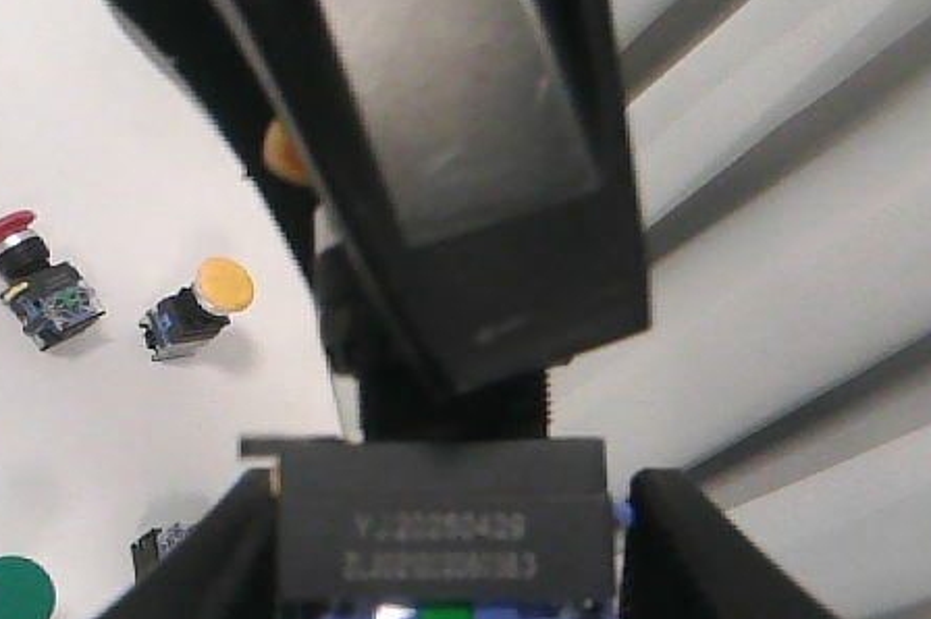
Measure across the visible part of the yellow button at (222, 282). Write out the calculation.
Actual span ~ 3.7 cm
Edge pixels: (203, 263), (246, 306)
Apparent span = sqrt((246 - 203)**2 + (306 - 263)**2) = 61 px
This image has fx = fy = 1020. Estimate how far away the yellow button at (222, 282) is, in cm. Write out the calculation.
Depth = focal length * actual span / apparent span = 1020 * 3.7 / 61 = 61.9 cm
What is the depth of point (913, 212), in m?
0.424
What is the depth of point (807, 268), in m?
0.459
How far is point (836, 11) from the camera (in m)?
0.462
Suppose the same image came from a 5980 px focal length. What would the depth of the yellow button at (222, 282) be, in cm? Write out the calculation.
Depth = focal length * actual span / apparent span = 5980 * 3.7 / 61 = 362.7 cm
